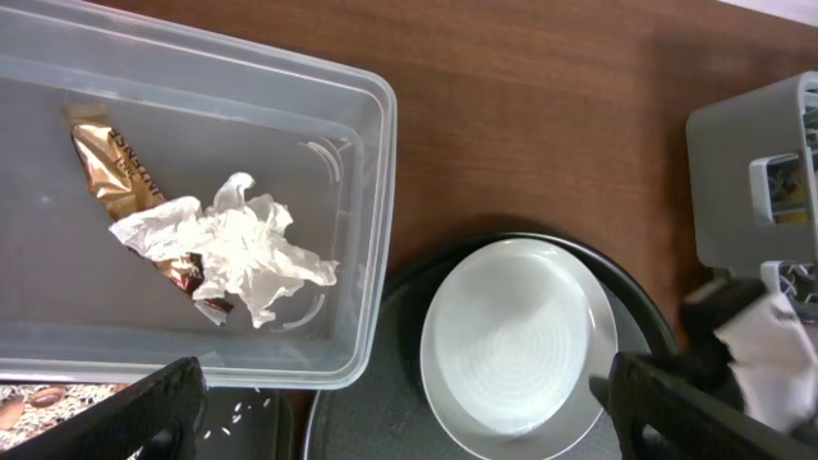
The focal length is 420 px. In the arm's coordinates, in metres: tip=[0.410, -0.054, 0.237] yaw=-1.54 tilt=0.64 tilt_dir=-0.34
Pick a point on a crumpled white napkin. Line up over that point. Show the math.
Crumpled white napkin: at (237, 243)
Spot straight below the gripper: (328, 313)
Offset right in the image ≈ -0.066 m
Offset up in the image ≈ 0.048 m
Image right, in the arm's axes = (cos(yaw), sin(yaw)) = (cos(-1.54), sin(-1.54)) = (0.031, -1.000)
Image up, in the arm's axes = (-sin(yaw), cos(yaw)) = (1.000, 0.031)
Move = offset right × image right + offset up × image up = -0.066 × (0.031, -1.000) + 0.048 × (1.000, 0.031) = (0.046, 0.067) m
New position = tip + move = (0.410, -0.054) + (0.046, 0.067) = (0.456, 0.013) m
Distance to move = √(0.046² + 0.067²) = 0.081 m
Lined up before the move (within 0.02 m)? 0.081 ≥ 0.02, so no
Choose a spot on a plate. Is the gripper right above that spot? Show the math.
Plate: at (519, 345)
Spot straight below the gripper: (328, 313)
Offset right in the image ≈ 0.168 m
Offset up in the image ≈ -0.030 m
Image right, in the arm's axes = (cos(yaw), sin(yaw)) = (cos(-1.54), sin(-1.54)) = (0.031, -1.000)
Image up, in the arm's axes = (-sin(yaw), cos(yaw)) = (1.000, 0.031)
Move = offset right × image right + offset up × image up = 0.168 × (0.031, -1.000) + (-0.030) × (1.000, 0.031) = (-0.025, -0.169) m
New position = tip + move = (0.410, -0.054) + (-0.025, -0.169) = (0.385, -0.223) m
Distance to move = √((-0.025)² + (-0.169)²) = 0.171 m
Lined up (within 0.02 m)? 0.171 ≥ 0.02, so no
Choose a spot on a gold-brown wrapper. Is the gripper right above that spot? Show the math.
Gold-brown wrapper: at (114, 162)
Spot straight below the gripper: (328, 313)
Offset right in the image ≈ -0.149 m
Offset up in the image ≈ 0.102 m
Image right, in the arm's axes = (cos(yaw), sin(yaw)) = (cos(-1.54), sin(-1.54)) = (0.031, -1.000)
Image up, in the arm's axes = (-sin(yaw), cos(yaw)) = (1.000, 0.031)
Move = offset right × image right + offset up × image up = -0.149 × (0.031, -1.000) + 0.102 × (1.000, 0.031) = (0.097, 0.152) m
New position = tip + move = (0.410, -0.054) + (0.097, 0.152) = (0.507, 0.098) m
Distance to move = √(0.097² + 0.152²) = 0.180 m
Lined up (within 0.02 m)? 0.180 ≥ 0.02, so no
